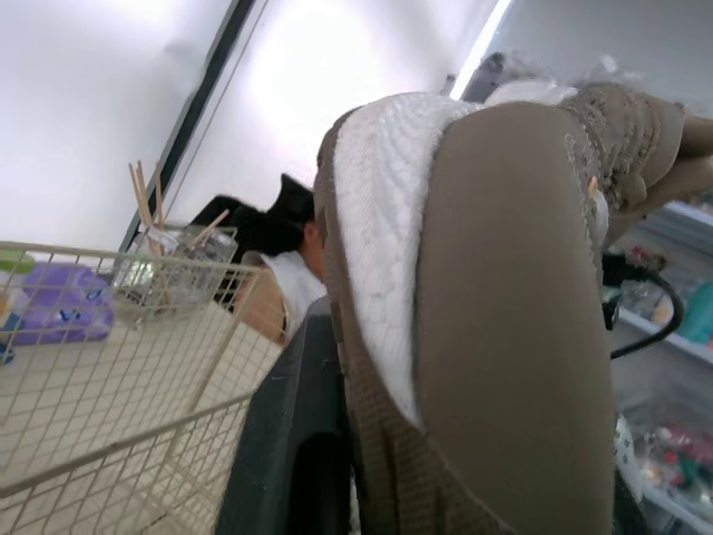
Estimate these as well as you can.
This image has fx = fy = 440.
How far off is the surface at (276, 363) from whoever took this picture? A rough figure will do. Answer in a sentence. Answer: The camera is 0.07 metres from the surface at (276, 363).
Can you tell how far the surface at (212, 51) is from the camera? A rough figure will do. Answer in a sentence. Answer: The camera is 0.96 metres from the surface at (212, 51).
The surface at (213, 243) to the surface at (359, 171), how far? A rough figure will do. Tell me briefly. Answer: About 0.70 metres, straight-line.
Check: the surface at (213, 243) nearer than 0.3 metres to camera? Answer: no
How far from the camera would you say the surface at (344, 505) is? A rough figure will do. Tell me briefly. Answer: Somewhere near 0.06 metres.
